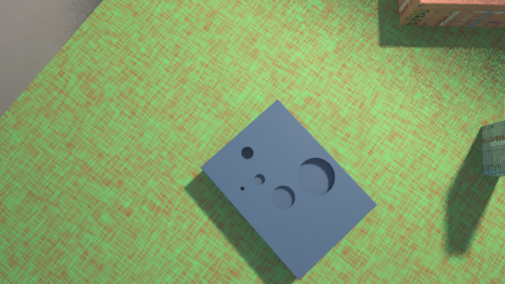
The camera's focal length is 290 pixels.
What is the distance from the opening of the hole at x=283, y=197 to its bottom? ~0.004 m
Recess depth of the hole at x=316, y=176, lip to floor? ~0.008 m
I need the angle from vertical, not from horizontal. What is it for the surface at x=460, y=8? ~1°
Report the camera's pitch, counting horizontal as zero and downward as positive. ~82°
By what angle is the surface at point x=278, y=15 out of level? ~0°
